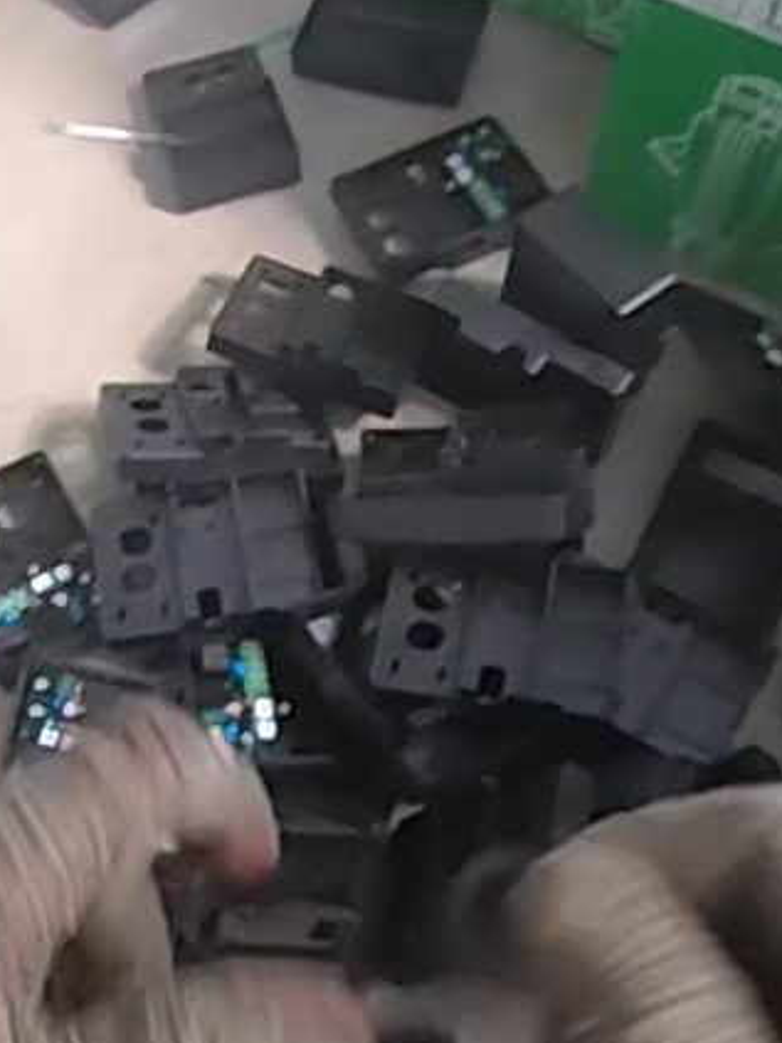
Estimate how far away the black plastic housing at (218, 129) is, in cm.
98.9
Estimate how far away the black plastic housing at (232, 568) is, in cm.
82.3
